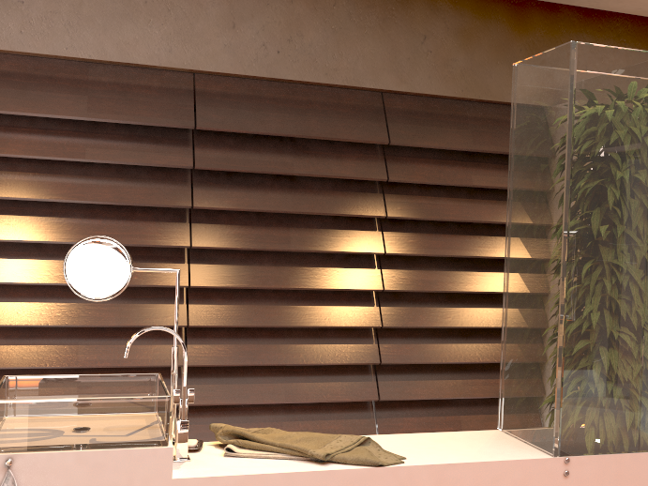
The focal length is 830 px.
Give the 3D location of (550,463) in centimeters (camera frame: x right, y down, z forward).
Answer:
(65, 64, 235)

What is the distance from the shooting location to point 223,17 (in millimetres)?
4120

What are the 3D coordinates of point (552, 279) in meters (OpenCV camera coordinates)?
(0.67, 0.11, 2.39)

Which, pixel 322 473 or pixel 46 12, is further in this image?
pixel 46 12

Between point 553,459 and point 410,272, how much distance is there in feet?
6.82

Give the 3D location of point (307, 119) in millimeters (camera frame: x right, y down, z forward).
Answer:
(-83, -621, 4208)

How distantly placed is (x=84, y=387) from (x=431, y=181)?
8.02ft

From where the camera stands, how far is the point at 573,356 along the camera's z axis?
2364 millimetres

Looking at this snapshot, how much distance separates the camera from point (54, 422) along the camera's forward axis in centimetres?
201

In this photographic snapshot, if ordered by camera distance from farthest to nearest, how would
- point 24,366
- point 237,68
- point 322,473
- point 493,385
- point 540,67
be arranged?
point 493,385 → point 237,68 → point 24,366 → point 540,67 → point 322,473

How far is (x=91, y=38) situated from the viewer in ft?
13.0

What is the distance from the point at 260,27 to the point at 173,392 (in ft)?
7.93

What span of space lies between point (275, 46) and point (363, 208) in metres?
0.92

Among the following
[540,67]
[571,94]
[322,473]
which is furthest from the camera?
[540,67]

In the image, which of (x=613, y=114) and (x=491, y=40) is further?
(x=491, y=40)

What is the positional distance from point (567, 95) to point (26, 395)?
5.64ft

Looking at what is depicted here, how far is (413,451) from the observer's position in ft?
7.84

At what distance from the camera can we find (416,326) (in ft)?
14.2

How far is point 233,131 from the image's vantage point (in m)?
4.07

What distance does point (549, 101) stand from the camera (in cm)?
245

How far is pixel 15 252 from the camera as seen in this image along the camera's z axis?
12.8ft

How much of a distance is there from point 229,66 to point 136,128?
542 millimetres

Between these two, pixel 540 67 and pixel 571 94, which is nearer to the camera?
pixel 571 94
